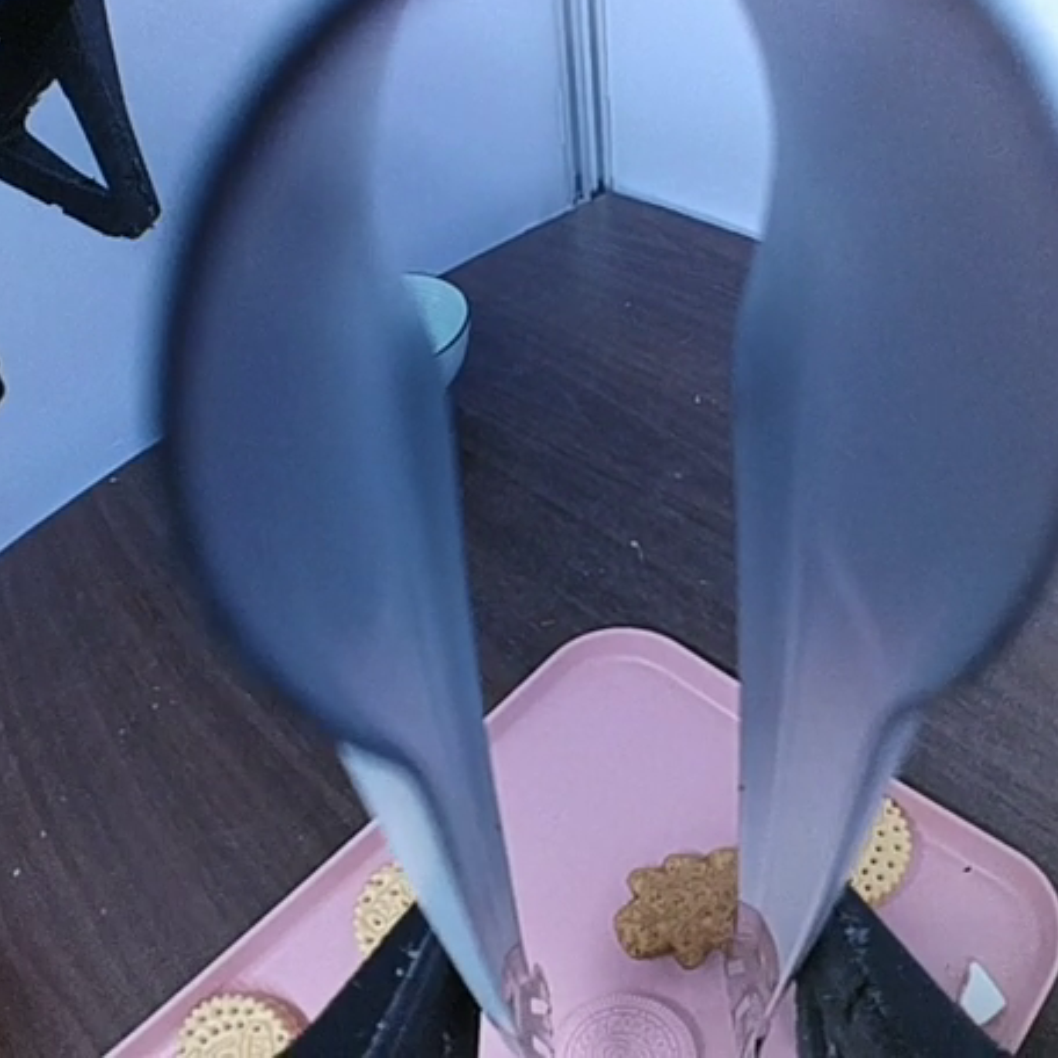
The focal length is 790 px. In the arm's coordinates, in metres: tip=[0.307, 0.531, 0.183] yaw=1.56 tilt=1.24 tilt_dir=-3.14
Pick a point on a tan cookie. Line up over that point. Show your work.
Tan cookie: at (683, 908)
Where the gripper would land: (656, 1056)
Error right in the picture ≈ 0.009 m
Error up in the picture ≈ 0.048 m
Picture right, in the arm's axes = (cos(yaw), sin(yaw)) = (cos(1.56), sin(1.56)) = (0.011, 1.000)
Picture up, in the arm's axes = (-sin(yaw), cos(yaw)) = (-1.000, 0.011)
Move = error right × picture right + error up × picture up = 0.009 × (0.011, 1.000) + 0.048 × (-1.000, 0.011) = (-0.048, 0.010) m
Target = tip + move = (0.307, 0.531) + (-0.048, 0.010) = (0.259, 0.541) m
Length of the move = √((-0.048)² + 0.010²) = 0.049 m
Lined up before moving (within 0.02 m)? 0.049 ≥ 0.02, so no
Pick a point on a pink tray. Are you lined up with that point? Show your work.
Pink tray: at (616, 743)
Where the gripper would land: (656, 1056)
Error right in the picture ≈ -0.012 m
Error up in the picture ≈ 0.115 m
Picture right, in the arm's axes = (cos(yaw), sin(yaw)) = (cos(1.56), sin(1.56)) = (0.011, 1.000)
Picture up, in the arm's axes = (-sin(yaw), cos(yaw)) = (-1.000, 0.011)
Move = error right × picture right + error up × picture up = -0.012 × (0.011, 1.000) + 0.115 × (-1.000, 0.011) = (-0.115, -0.011) m
Target = tip + move = (0.307, 0.531) + (-0.115, -0.011) = (0.192, 0.520) m
Length of the move = √((-0.115)² + (-0.011)²) = 0.116 m
Lined up (within 0.02 m)? 0.116 ≥ 0.02, so no
